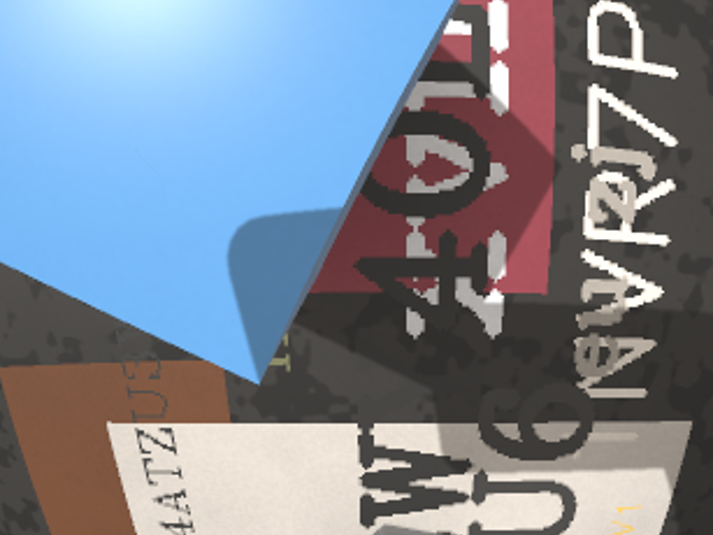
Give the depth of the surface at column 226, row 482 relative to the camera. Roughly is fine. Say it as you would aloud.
nine centimetres
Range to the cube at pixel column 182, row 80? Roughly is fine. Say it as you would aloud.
four centimetres
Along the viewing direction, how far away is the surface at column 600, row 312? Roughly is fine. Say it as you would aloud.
eight centimetres
